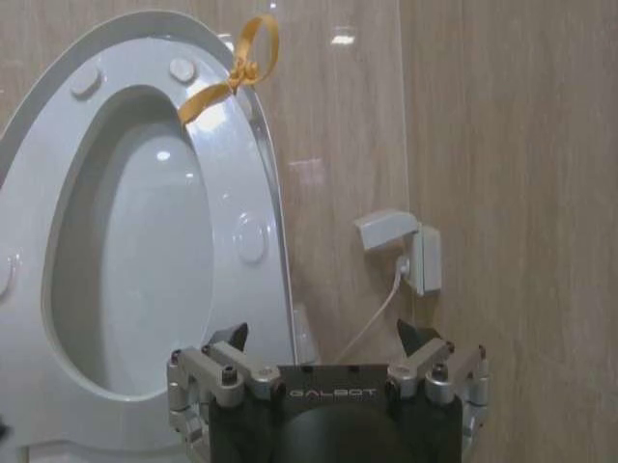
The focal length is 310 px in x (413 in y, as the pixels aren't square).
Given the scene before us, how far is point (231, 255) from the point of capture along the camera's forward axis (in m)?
0.353

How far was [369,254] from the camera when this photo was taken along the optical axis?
0.687m

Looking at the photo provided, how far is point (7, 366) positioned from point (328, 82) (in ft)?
2.060

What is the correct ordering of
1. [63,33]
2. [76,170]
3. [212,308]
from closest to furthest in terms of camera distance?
1. [212,308]
2. [76,170]
3. [63,33]

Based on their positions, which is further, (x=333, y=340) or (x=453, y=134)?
(x=333, y=340)

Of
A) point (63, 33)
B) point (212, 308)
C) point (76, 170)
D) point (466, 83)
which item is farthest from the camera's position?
point (63, 33)

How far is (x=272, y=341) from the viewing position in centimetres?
32.4

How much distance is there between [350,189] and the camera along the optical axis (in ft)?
2.265

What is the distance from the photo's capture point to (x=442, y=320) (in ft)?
2.048

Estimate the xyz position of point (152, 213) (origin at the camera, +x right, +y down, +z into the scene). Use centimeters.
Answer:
(-22.6, -2.6, 43.8)

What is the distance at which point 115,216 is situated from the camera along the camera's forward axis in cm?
43.5

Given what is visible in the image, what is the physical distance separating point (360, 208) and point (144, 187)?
42.6 cm

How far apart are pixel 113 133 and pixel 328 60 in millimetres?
452

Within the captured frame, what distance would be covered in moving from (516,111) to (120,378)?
1.876 ft

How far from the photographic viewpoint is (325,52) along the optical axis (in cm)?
69.5

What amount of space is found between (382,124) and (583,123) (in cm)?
41.6

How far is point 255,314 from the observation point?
33.2 cm

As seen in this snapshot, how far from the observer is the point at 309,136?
0.691 metres

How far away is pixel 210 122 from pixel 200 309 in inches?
7.37

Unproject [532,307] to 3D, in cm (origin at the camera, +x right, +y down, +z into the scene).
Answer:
(27.5, 6.5, 38.8)

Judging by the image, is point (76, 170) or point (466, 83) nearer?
point (76, 170)

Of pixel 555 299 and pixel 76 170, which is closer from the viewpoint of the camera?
pixel 555 299

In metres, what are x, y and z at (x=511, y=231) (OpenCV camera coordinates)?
(0.267, -0.007, 0.418)
